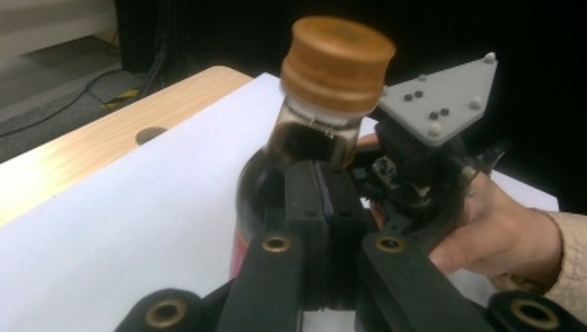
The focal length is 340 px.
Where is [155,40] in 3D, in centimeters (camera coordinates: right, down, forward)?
(-62.1, -56.3, 150.3)

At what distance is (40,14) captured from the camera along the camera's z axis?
1.318 meters

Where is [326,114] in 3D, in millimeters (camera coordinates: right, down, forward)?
(12, -19, 128)

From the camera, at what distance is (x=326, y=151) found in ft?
0.455

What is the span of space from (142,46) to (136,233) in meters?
1.490

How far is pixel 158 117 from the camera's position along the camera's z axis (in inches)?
19.57

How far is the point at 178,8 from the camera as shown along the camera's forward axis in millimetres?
1279

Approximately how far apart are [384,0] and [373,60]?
0.801 meters

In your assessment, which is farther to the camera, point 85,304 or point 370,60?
point 85,304

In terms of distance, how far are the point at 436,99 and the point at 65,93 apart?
1.853 meters

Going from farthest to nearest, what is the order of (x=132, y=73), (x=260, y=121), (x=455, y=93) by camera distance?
(x=132, y=73), (x=260, y=121), (x=455, y=93)

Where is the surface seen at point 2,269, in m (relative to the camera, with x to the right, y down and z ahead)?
(-0.238, 0.085, 0.266)

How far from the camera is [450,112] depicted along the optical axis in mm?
179

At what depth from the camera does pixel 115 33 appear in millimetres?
1982

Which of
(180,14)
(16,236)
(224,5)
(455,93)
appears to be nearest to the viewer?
(455,93)

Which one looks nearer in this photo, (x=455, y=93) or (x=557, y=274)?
(x=455, y=93)

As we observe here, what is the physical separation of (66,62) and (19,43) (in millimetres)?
509

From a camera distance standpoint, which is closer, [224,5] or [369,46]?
[369,46]

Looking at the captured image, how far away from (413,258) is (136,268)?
0.941ft

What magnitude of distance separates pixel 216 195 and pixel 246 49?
2.771ft

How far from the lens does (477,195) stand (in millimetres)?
228

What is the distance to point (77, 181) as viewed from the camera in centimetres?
37.7

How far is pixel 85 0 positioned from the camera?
146.4 cm
